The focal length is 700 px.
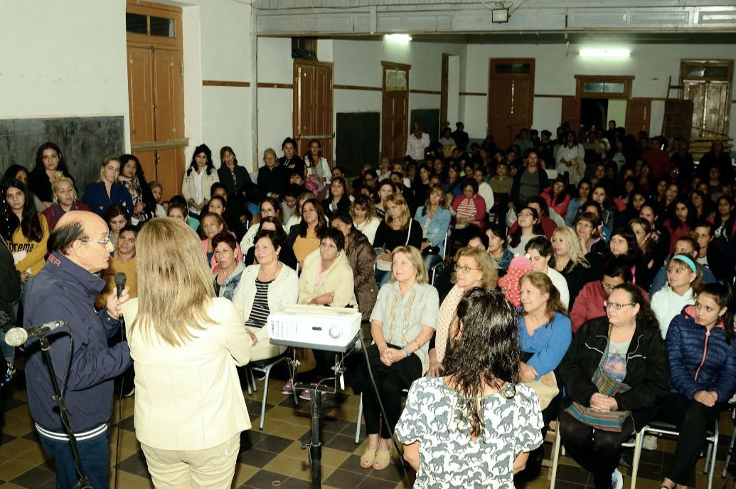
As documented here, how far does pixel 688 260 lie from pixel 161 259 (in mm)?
3374

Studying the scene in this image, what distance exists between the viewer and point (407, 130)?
48.4 feet

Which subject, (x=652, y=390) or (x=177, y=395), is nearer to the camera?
(x=177, y=395)

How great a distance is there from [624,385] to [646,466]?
0.73m

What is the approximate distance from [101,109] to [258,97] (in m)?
2.93

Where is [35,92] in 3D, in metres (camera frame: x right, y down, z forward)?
(-3.02, -1.38, 6.33)

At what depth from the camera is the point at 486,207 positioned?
8250 millimetres

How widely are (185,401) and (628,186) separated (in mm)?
7630

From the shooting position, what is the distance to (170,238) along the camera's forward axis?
2225 mm

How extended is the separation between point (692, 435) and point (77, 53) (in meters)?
6.15

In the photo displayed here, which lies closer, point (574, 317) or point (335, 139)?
point (574, 317)

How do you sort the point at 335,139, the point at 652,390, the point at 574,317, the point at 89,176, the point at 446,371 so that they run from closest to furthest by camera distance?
1. the point at 446,371
2. the point at 652,390
3. the point at 574,317
4. the point at 89,176
5. the point at 335,139

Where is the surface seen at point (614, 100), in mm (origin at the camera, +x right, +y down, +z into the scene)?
(5848, -3404, 16484)

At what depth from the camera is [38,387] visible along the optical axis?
256 cm

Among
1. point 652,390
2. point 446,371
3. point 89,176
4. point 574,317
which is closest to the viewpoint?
point 446,371

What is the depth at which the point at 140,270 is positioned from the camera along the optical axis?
2.25 meters

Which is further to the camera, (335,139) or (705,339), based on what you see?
(335,139)

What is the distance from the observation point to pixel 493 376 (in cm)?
218

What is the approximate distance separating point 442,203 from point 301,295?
2406 millimetres

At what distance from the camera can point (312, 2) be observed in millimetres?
8859

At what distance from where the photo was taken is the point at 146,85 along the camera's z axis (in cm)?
788

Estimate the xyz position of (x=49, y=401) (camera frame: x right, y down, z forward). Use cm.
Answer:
(-116, 57, 254)

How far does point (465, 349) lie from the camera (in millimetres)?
2207
